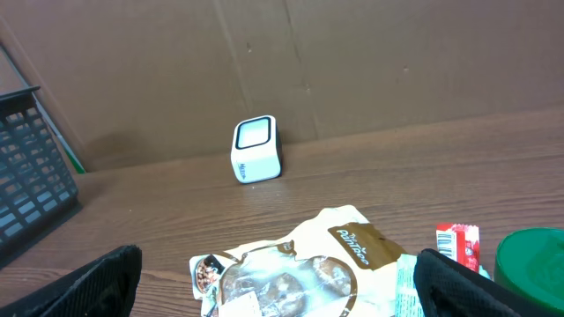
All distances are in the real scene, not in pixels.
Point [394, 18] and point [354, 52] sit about 9 cm from each other.
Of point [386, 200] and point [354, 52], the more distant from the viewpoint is point [354, 52].
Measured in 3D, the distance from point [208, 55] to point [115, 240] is 42 cm.
